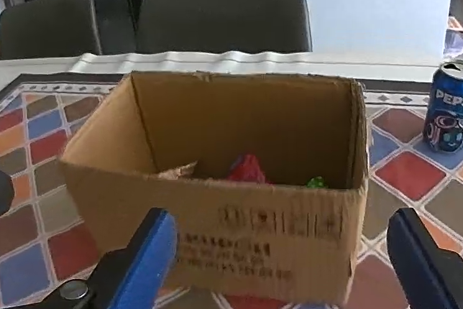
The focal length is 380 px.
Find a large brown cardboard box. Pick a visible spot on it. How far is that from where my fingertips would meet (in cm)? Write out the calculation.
Where the fingertips would meet: pixel (284, 215), depth ~ 12.9 cm
Large brown cardboard box: pixel (288, 244), depth ~ 24.8 cm
Forward = object depth - fingertip depth = 24.8 - 12.9 = 11.9 cm
Right of the fingertips ~ 0.3 cm
Down from the fingertips ~ 5.4 cm
Distance = sqrt(forward**2 + right**2 + down**2) = sqrt(11.9**2 + 0.3**2 + 5.4**2) = 13.1 cm
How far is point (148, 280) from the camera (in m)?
0.092
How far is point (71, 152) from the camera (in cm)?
26.8
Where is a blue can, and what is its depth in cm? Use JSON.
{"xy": [457, 86], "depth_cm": 40.6}
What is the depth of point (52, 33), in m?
0.866
